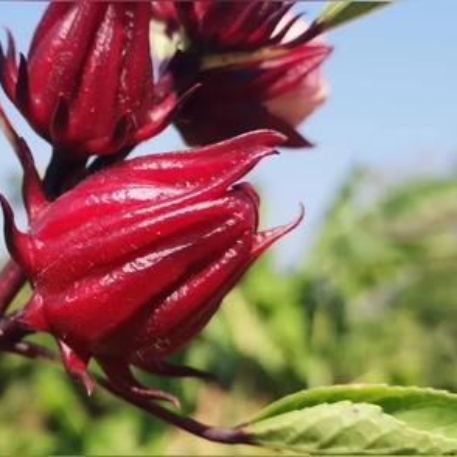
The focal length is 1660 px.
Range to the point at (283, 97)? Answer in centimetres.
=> 29.2 centimetres.
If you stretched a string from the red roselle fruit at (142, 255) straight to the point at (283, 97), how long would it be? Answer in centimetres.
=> 5.5 centimetres.
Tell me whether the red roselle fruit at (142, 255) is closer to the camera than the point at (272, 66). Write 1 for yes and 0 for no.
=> 1
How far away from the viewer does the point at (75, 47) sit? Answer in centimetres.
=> 26.7 centimetres.
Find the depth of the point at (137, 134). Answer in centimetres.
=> 26.7 centimetres.
